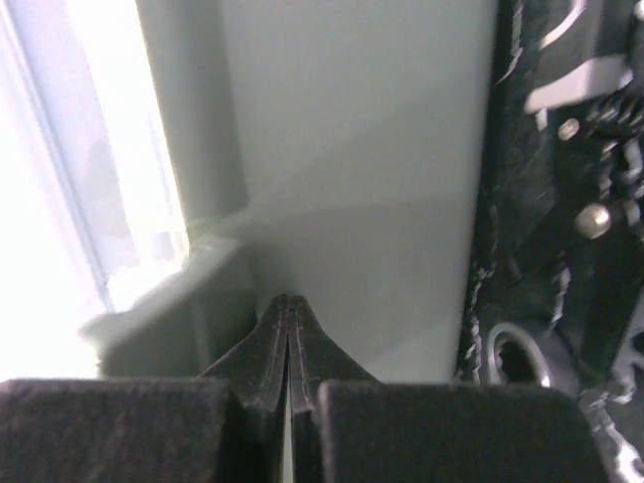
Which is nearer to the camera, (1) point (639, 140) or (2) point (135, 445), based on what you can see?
(2) point (135, 445)

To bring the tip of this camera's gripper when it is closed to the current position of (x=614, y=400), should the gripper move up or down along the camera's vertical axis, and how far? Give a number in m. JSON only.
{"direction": "down", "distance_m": 0.025}

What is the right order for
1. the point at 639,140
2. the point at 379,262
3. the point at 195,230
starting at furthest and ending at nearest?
the point at 379,262, the point at 195,230, the point at 639,140

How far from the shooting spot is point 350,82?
0.420 feet

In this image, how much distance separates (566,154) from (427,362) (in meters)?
0.115

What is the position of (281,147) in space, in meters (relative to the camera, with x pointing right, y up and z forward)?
(-0.012, 0.028, 0.128)

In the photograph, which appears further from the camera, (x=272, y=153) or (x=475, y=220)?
(x=475, y=220)

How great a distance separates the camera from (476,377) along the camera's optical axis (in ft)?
0.649

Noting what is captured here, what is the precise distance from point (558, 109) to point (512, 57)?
30 millimetres

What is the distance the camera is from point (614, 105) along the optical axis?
10.6 centimetres

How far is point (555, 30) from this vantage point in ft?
0.362

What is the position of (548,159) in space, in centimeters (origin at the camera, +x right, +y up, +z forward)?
(6.6, 2.4, 13.2)

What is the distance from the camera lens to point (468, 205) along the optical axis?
0.561 ft

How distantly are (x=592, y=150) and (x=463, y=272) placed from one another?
84 mm

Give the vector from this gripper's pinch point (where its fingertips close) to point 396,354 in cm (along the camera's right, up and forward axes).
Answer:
(5.0, -3.0, 4.3)

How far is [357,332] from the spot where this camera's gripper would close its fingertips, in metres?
0.044

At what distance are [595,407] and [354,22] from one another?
0.130 meters

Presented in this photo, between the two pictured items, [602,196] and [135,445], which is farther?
[602,196]

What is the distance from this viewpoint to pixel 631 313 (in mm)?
114

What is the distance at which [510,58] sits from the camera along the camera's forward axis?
14.1cm

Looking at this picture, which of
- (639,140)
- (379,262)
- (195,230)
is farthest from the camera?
(379,262)

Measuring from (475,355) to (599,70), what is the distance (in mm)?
129

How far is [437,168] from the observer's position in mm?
156

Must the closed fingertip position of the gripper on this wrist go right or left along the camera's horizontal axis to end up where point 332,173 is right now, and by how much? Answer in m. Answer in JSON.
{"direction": "right", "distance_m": 0.021}

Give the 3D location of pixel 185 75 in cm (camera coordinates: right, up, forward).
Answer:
(-3.5, 4.2, 10.9)

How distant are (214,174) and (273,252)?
0.032 meters

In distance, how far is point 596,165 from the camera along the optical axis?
0.111m
